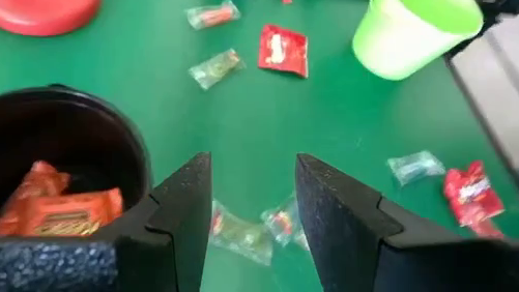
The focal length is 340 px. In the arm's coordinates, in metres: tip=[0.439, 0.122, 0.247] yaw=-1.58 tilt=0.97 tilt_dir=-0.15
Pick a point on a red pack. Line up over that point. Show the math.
Red pack: pixel (282, 49)
Where the gripper would land: (182, 280)
Error right in the picture ≈ 0.122 m
Error up in the picture ≈ 0.306 m
Picture right, in the arm's axes = (cos(yaw), sin(yaw)) = (cos(-1.58), sin(-1.58)) = (-0.009, -1.000)
Picture up, in the arm's axes = (-sin(yaw), cos(yaw)) = (1.000, -0.009)
Move = error right × picture right + error up × picture up = 0.122 × (-0.009, -1.000) + 0.306 × (1.000, -0.009) = (0.305, -0.125) m
Goal = tip + move = (0.439, 0.122) + (0.305, -0.125) = (0.744, -0.003) m
Distance to move = √(0.305² + (-0.125)²) = 0.330 m
Lined up before the move (within 0.02 m)? 0.330 ≥ 0.02, so no
